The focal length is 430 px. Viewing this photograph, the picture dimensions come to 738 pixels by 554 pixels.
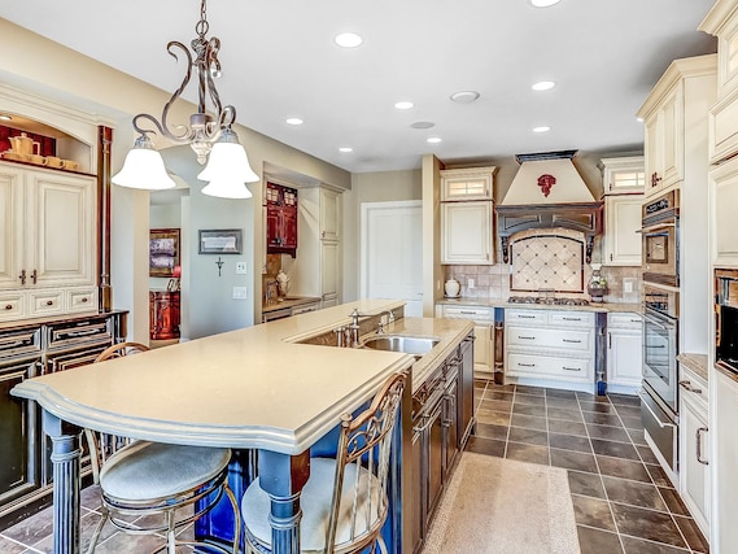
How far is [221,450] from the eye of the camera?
5.17 ft

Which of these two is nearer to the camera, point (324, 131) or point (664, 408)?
point (664, 408)

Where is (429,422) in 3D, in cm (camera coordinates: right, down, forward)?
(29, 69, 202)

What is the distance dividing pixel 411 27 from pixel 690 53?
5.58ft

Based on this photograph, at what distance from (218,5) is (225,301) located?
2883 millimetres

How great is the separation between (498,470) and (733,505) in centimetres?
143

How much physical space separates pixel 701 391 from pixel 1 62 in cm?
385

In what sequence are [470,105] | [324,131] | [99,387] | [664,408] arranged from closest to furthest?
[99,387] < [664,408] < [470,105] < [324,131]

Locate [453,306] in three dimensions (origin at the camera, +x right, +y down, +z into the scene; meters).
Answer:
(0.99, 0.35, 5.03)

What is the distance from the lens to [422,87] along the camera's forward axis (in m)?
3.03

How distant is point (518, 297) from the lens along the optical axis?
5.24 m

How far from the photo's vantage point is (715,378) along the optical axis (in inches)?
68.7

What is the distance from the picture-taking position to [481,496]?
8.41ft

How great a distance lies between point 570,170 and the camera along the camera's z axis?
15.8 ft

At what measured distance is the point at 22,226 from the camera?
2.54 m

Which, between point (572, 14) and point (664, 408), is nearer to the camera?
point (572, 14)

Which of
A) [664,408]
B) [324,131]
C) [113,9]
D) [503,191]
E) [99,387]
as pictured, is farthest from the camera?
[503,191]

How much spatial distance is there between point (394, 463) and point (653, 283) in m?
2.19

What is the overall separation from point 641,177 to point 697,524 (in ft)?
11.5

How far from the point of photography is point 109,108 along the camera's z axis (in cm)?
278

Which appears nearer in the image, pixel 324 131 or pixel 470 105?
pixel 470 105

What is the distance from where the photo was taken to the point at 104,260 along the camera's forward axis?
3021mm

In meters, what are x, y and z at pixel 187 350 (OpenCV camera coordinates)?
(-0.78, 0.32, 1.85)
